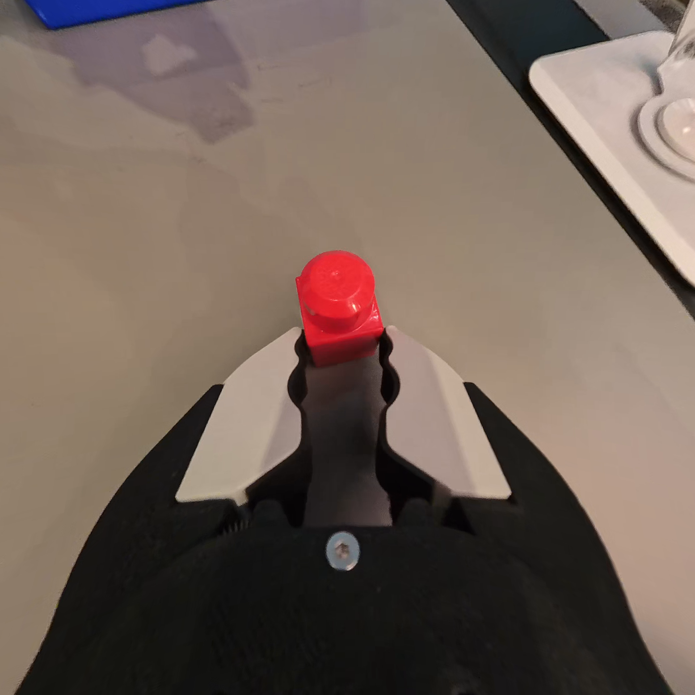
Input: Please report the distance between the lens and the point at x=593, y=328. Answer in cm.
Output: 17.0 cm
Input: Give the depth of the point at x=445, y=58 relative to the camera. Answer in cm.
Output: 23.4 cm
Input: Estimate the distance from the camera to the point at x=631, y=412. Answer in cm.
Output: 15.7 cm
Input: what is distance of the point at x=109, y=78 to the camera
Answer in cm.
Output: 20.8 cm
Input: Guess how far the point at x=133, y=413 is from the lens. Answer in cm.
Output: 14.3 cm
